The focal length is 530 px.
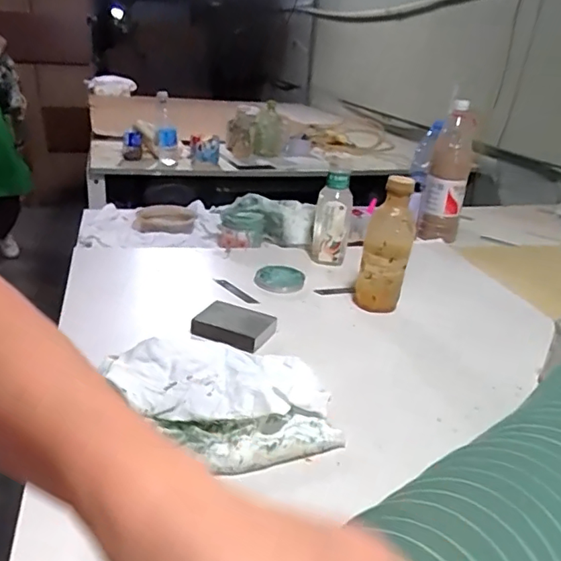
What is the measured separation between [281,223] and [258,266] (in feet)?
0.550

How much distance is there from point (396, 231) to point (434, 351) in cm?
18.0

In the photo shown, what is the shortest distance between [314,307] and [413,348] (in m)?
0.170

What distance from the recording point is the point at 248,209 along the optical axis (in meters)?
1.080

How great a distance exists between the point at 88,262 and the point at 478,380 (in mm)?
733

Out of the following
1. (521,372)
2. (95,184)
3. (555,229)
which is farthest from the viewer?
(95,184)

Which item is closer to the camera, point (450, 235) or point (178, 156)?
point (450, 235)

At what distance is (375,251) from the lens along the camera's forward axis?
797 mm

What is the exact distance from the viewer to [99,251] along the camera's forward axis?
1.029 meters

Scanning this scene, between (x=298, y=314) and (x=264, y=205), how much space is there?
332 millimetres

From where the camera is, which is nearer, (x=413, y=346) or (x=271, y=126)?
(x=413, y=346)

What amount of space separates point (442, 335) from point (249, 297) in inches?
11.73

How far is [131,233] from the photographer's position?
1099mm

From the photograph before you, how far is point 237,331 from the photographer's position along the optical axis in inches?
27.84

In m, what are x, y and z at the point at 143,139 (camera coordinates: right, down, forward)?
(-0.423, -0.436, 1.658)

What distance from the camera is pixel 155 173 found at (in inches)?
64.40

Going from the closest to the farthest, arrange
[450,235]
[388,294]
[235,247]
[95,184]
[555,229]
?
[388,294]
[235,247]
[450,235]
[555,229]
[95,184]

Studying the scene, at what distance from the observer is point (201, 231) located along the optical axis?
114.5 centimetres

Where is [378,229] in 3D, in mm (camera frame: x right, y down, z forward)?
(146, -76, 798)

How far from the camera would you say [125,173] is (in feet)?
5.468

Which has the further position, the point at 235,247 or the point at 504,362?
the point at 235,247

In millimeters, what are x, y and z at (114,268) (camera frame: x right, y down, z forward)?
(-316, -24, 1017)

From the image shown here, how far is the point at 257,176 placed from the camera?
172.5 cm
